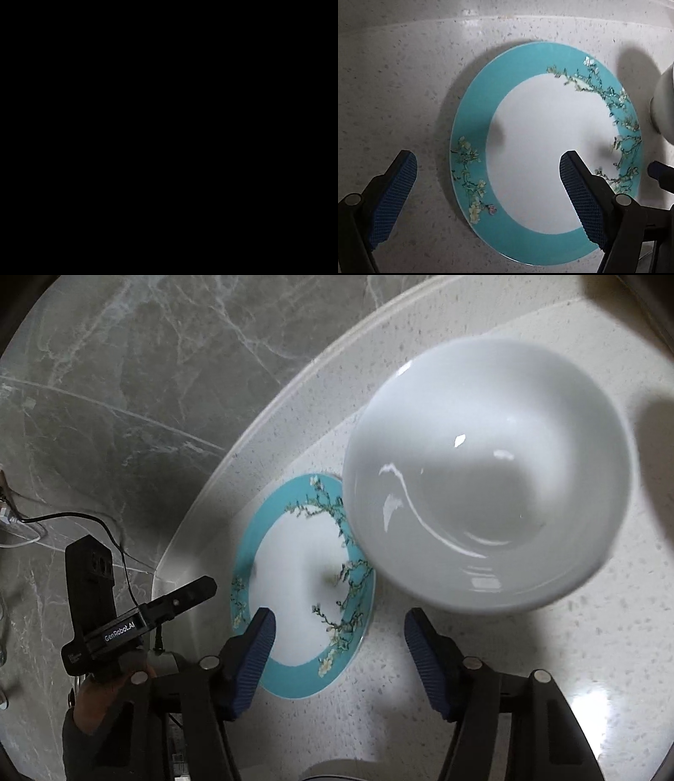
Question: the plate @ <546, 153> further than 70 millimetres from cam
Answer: Yep.

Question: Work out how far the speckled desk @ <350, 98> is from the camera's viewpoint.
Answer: Approx. 131 millimetres.

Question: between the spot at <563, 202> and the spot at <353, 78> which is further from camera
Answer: The spot at <563, 202>.

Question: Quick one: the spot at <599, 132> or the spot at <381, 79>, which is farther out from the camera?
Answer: The spot at <599, 132>.

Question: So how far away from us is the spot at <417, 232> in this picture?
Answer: Approx. 139 millimetres.

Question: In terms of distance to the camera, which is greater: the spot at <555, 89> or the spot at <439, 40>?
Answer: The spot at <555, 89>.

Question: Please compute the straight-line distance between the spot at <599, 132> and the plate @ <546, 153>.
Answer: Approx. 68 millimetres.

